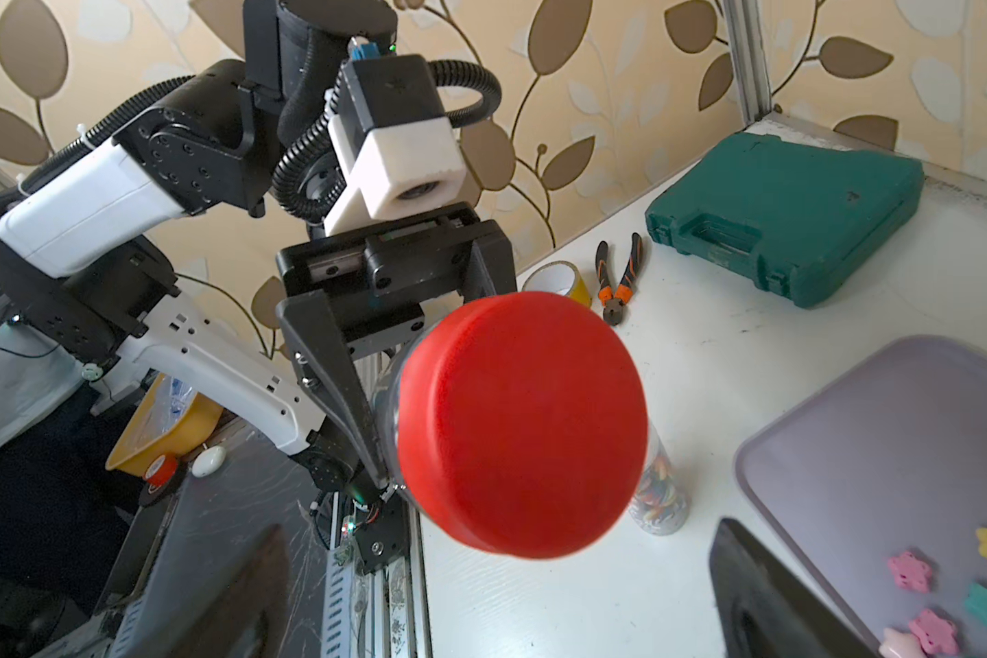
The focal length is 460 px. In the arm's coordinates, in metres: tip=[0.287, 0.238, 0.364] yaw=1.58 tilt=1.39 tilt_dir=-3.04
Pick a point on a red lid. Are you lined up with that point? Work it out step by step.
Red lid: pixel (520, 423)
Where the gripper would land, going straight down: below the picture
Error right in the picture: about 0.010 m
Error up in the picture: about 0.024 m
Picture right, in the arm's axes = (cos(yaw), sin(yaw)) = (cos(1.58), sin(1.58)) = (-0.009, 1.000)
Picture up, in the arm's axes = (-sin(yaw), cos(yaw)) = (-1.000, -0.009)
Move = error right * picture right + error up * picture up = 0.010 * (-0.009, 1.000) + 0.024 * (-1.000, -0.009) = (-0.024, 0.010) m
New position = tip + move = (0.287, 0.238) + (-0.024, 0.010) = (0.263, 0.248) m
Length of the move = sqrt((-0.024)^2 + 0.010^2) = 0.026 m
Lined up (within 0.02 m)? 0.026 >= 0.02, so no
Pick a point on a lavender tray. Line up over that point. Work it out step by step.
Lavender tray: pixel (930, 442)
Where the gripper would land, going straight down: below the picture
Error right in the picture: about 0.207 m
Error up in the picture: about 0.169 m
Picture right, in the arm's axes = (cos(yaw), sin(yaw)) = (cos(1.58), sin(1.58)) = (-0.009, 1.000)
Picture up, in the arm's axes = (-sin(yaw), cos(yaw)) = (-1.000, -0.009)
Move = error right * picture right + error up * picture up = 0.207 * (-0.009, 1.000) + 0.169 * (-1.000, -0.009) = (-0.171, 0.205) m
New position = tip + move = (0.287, 0.238) + (-0.171, 0.205) = (0.116, 0.443) m
Length of the move = sqrt((-0.171)^2 + 0.205^2) = 0.267 m
Lined up to begin with (within 0.02 m)? 0.267 >= 0.02, so no
